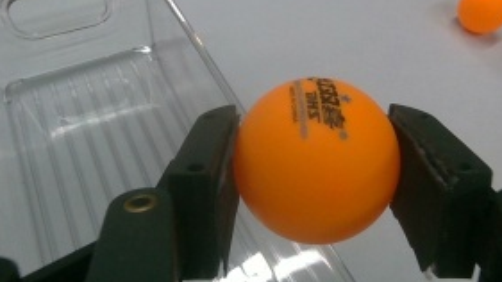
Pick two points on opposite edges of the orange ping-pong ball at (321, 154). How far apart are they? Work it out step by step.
Physical size ≈ 3.3 cm
Edges: (259, 217), (373, 102)
Size in the image = √((373 − 259)² + (217 − 102)²) = 162 px
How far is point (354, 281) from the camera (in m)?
0.19
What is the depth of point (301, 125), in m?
0.07
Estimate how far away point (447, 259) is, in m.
0.07
